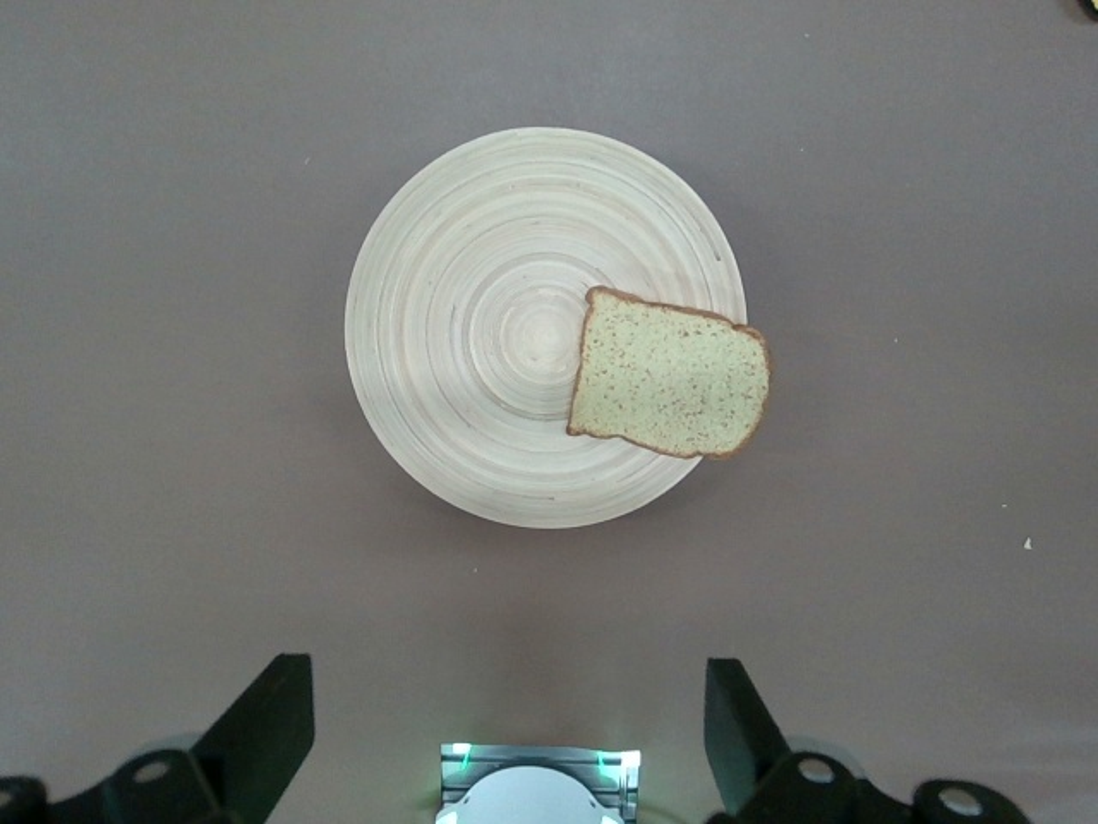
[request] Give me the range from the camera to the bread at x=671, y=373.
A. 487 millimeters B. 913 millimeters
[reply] A
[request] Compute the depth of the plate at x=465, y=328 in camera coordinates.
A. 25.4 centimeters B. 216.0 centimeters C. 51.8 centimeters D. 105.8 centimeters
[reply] C
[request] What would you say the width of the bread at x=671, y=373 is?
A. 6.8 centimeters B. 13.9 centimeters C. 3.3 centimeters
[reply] B
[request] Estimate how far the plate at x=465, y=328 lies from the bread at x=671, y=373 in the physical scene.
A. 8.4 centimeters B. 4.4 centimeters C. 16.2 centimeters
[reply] C
